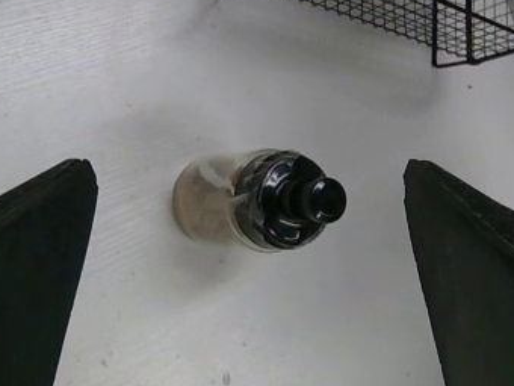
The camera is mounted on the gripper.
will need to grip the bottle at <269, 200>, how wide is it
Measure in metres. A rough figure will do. 0.06m.
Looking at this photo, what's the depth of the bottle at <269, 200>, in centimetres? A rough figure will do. 33cm.
